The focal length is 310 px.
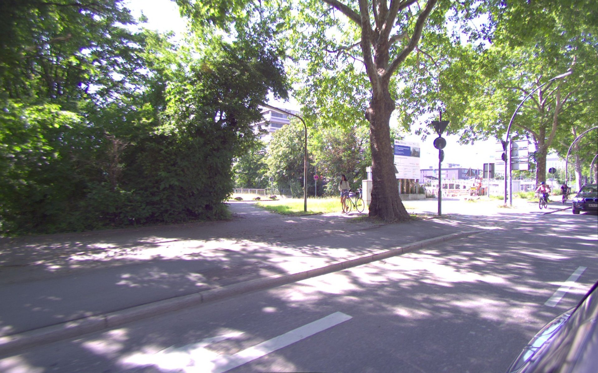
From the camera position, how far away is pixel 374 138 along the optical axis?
11.9 m

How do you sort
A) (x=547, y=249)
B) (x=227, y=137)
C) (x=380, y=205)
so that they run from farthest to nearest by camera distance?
(x=380, y=205), (x=227, y=137), (x=547, y=249)

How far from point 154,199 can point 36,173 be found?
10.5 ft

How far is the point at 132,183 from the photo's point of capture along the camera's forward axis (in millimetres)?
9808

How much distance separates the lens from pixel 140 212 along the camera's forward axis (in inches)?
352

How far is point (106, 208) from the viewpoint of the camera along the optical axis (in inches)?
334

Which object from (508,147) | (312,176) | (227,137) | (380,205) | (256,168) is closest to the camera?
(227,137)

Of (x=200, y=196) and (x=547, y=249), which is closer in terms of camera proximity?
(x=547, y=249)

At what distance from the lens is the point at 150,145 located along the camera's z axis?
962 centimetres

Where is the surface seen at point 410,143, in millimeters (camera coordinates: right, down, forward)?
(13374, -4371, 35886)

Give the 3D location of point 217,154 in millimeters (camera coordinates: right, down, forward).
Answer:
(-2437, -874, 9737)

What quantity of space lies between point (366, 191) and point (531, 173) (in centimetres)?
2241

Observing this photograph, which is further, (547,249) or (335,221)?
(335,221)

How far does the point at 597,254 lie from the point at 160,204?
11.1 metres

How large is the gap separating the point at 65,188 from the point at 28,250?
10.5 feet

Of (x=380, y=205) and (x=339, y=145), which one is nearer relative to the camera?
(x=380, y=205)

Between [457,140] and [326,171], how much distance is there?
15061 mm

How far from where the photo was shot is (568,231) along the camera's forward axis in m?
10.2

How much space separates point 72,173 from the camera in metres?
9.47

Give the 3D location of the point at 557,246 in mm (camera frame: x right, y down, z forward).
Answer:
(6501, 1523, 7644)

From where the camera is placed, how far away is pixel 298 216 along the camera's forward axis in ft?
40.4

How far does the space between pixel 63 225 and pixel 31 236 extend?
2.66 feet

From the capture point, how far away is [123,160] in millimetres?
10870
